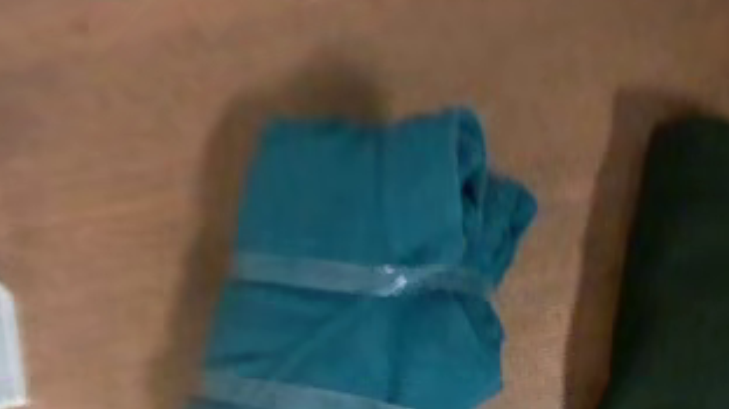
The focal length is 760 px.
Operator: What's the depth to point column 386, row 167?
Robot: 329 millimetres
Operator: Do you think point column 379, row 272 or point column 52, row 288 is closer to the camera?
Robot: point column 379, row 272
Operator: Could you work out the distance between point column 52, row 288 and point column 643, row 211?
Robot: 306 millimetres
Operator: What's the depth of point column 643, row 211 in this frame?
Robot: 389 millimetres
